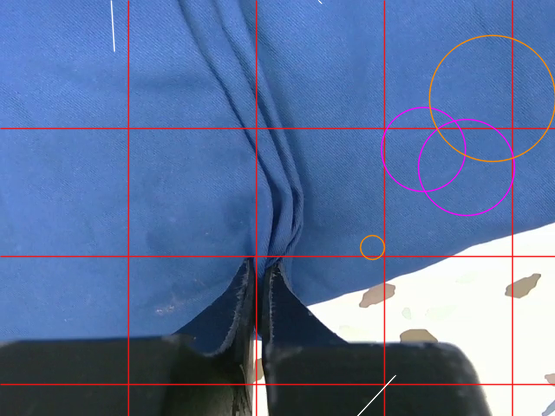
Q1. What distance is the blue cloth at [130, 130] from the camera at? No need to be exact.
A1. 145 millimeters

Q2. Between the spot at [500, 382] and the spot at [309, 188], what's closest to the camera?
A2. The spot at [309, 188]

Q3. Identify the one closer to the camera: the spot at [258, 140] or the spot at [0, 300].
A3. The spot at [258, 140]

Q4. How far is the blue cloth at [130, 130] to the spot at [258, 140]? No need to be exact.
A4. 56 millimeters

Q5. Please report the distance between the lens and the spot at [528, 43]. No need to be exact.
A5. 136 millimeters

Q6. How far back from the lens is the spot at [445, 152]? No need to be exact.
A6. 151 millimeters

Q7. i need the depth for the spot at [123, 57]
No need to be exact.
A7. 133 millimeters

